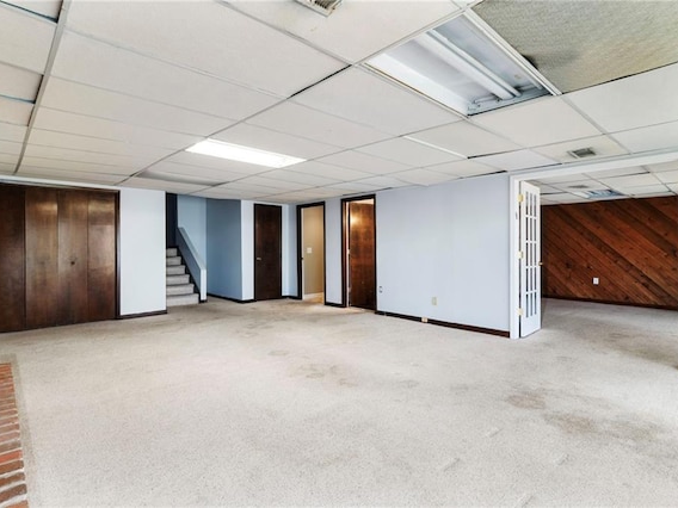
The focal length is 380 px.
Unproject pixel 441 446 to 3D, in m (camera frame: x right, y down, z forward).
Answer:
(0.59, 1.13, 2.24)

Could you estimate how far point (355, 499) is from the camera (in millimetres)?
1763

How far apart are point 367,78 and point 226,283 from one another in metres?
6.93

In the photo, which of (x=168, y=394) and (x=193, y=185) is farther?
(x=193, y=185)

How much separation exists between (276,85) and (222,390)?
2.33m

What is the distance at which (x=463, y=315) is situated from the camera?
543cm

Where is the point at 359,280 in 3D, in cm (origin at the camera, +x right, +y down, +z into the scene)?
(39, 52, 729)

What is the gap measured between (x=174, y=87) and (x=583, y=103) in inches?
103

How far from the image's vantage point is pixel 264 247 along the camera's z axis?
8164 millimetres

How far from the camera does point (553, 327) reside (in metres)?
5.65

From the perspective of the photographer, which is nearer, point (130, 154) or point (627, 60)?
point (627, 60)

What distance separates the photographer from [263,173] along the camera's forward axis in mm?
4826

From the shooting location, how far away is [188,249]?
8462mm

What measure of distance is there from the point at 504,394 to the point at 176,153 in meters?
3.69

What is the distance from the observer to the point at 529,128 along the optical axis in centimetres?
311

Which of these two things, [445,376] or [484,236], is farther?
[484,236]

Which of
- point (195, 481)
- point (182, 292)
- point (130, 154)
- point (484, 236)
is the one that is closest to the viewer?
point (195, 481)

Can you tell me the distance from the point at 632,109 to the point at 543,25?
1.49 meters

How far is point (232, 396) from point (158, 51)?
237cm

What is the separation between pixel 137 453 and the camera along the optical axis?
209 centimetres

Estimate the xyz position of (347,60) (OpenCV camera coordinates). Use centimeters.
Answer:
(4, -99, 193)

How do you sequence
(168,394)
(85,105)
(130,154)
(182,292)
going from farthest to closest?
(182,292) → (130,154) → (168,394) → (85,105)

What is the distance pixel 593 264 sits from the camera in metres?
8.15
